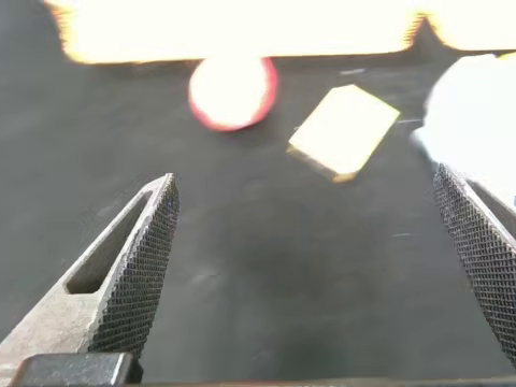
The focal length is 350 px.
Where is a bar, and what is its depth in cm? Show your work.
Pixel: (344, 130)
Edge pixels: (316, 107), (373, 151)
Size in pixels = √((373 - 316)² + (151 - 107)²) = 72 px
Actual size ≈ 8.0 cm
Depth = focal length × actual size / size in pixels = 350 × 8.0 / 72 = 38.9 cm
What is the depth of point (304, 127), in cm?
37.3
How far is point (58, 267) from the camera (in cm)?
26.5
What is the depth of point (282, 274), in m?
0.29
